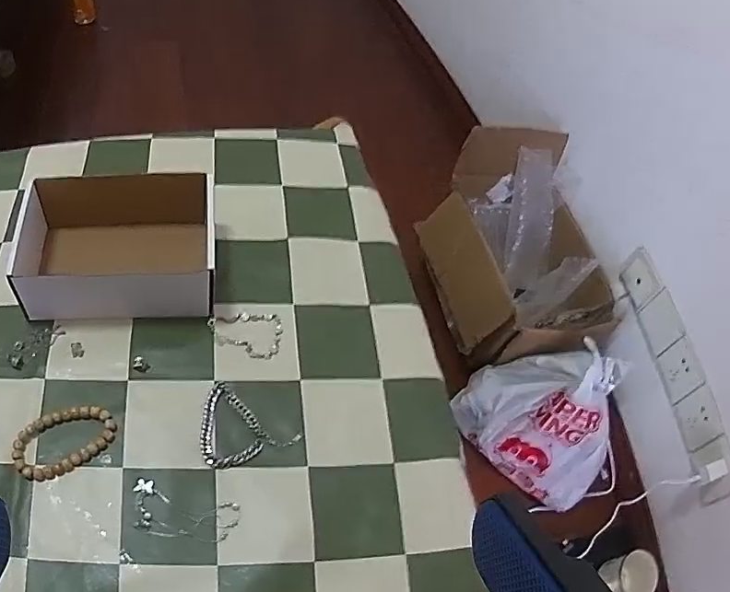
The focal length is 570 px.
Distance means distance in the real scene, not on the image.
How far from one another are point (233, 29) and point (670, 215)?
137.8 cm

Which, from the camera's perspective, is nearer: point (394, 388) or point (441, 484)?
point (441, 484)

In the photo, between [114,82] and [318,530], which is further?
[114,82]

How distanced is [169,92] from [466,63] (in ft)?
2.643

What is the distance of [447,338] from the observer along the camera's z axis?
1.108 m

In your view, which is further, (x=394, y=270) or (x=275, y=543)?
(x=394, y=270)

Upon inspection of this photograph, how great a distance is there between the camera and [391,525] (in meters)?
0.440

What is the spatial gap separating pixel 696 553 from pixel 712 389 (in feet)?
0.926

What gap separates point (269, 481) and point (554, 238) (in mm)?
868

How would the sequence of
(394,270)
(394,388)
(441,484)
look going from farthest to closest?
(394,270), (394,388), (441,484)

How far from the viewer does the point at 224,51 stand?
5.050 ft

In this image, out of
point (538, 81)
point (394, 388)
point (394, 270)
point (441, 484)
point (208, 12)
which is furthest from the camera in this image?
point (208, 12)

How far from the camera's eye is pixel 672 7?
771 millimetres

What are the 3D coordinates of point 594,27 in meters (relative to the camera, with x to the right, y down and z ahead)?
(0.476, -0.522, 0.967)

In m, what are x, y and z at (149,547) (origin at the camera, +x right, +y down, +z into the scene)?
(-0.158, 0.193, 0.381)

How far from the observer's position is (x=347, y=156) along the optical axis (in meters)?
0.681

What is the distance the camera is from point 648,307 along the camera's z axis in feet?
3.072

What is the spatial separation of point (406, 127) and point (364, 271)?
1.010 meters

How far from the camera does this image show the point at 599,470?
35.46 inches

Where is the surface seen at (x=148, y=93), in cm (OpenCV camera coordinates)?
(-54.6, -54.7, 135.8)

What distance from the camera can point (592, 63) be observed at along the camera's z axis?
997mm

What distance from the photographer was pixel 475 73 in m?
1.426

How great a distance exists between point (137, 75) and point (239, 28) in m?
0.408
